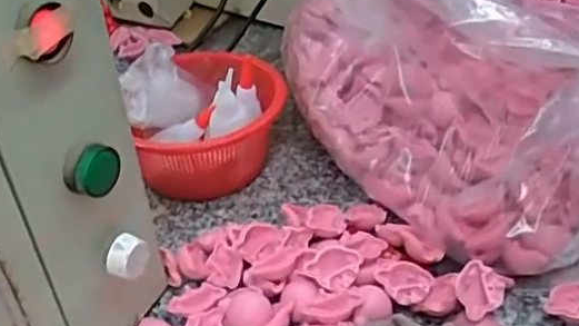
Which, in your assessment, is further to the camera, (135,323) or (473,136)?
(473,136)

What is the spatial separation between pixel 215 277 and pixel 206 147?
0.095 m

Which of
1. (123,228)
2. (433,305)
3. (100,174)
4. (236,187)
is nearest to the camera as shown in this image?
(100,174)

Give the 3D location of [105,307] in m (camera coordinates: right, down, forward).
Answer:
(-0.118, 0.092, 0.421)

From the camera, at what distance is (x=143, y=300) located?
17.42 inches

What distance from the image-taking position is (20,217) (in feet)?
1.039

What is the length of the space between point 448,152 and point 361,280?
12.6 cm

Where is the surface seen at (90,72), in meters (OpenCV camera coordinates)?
(-0.100, -0.045, 0.328)

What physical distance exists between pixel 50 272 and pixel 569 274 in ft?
1.100

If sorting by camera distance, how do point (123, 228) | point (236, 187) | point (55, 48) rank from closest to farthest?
1. point (55, 48)
2. point (123, 228)
3. point (236, 187)

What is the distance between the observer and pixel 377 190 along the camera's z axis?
0.504 meters

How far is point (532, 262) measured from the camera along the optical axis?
1.459 feet

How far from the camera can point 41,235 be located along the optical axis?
0.334m

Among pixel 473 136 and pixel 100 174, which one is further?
pixel 473 136

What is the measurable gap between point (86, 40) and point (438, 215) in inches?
10.50

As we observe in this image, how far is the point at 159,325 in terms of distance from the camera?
16.77 inches

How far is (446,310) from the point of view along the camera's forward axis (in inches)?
16.66

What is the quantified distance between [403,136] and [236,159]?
0.129 m

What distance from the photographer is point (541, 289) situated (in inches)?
17.68

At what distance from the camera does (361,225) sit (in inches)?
19.26

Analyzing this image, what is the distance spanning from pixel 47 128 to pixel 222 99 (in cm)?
20.6

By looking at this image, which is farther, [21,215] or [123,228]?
[123,228]

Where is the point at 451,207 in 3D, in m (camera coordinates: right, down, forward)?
(0.111, 0.030, 0.459)
